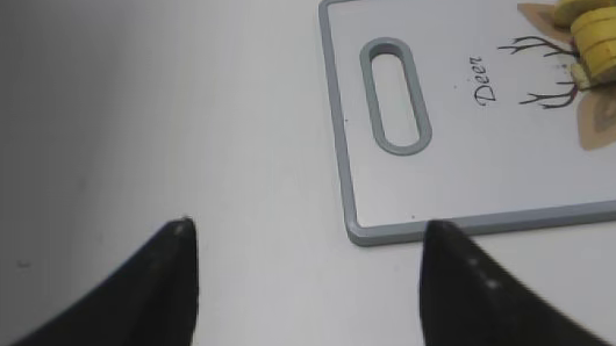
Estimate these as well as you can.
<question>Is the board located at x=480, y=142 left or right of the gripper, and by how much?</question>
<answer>Right: 12.1 cm</answer>
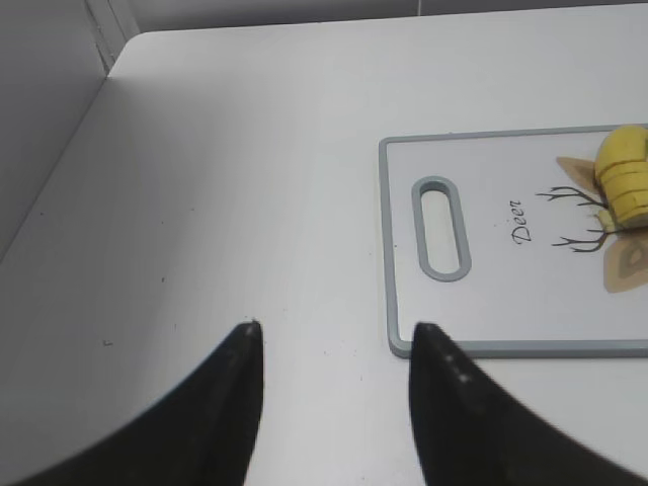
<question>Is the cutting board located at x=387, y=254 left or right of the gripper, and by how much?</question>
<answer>Right: 4.6 cm</answer>
